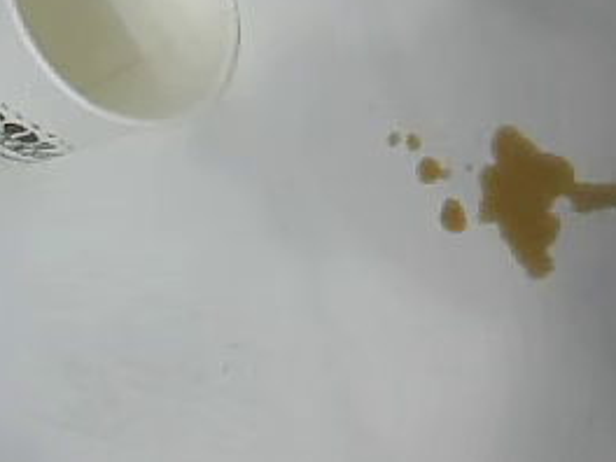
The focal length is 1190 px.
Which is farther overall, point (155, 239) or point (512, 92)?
point (155, 239)

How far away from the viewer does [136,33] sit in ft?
1.323

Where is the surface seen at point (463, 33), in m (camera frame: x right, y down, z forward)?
(0.040, -0.051, 0.324)

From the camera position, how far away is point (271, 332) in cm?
37.1

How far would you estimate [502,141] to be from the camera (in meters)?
0.317

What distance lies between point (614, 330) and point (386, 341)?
6.8 centimetres

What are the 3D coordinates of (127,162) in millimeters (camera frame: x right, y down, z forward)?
(-62, -24, 408)

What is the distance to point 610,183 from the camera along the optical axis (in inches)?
11.80

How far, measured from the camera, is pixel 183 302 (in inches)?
15.51

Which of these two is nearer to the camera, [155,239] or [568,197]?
[568,197]

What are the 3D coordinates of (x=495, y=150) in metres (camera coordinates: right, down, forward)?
(0.048, -0.021, 0.319)

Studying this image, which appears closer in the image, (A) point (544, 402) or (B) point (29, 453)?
(A) point (544, 402)

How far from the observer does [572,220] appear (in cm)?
30.6

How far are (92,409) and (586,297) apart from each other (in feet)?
0.636

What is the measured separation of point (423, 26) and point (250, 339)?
0.361ft

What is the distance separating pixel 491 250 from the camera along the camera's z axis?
0.321m

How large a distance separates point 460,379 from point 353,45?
0.324 feet

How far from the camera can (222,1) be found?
1.240 feet

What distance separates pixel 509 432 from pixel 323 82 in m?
0.113

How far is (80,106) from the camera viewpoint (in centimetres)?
33.4

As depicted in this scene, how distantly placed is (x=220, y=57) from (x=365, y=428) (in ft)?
0.407
